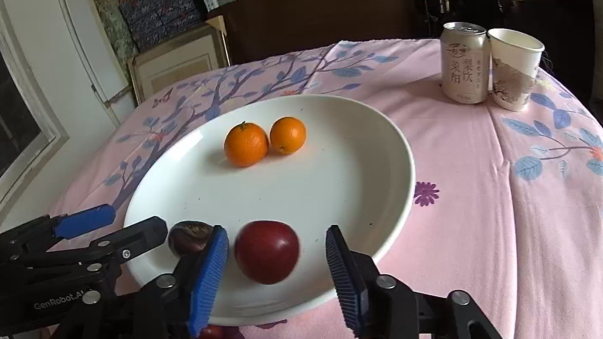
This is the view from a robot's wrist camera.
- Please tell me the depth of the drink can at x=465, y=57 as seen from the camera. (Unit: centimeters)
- 21.3 cm.
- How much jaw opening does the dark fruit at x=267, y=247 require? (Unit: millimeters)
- 37 mm.
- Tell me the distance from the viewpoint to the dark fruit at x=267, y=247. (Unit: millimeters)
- 137 mm.
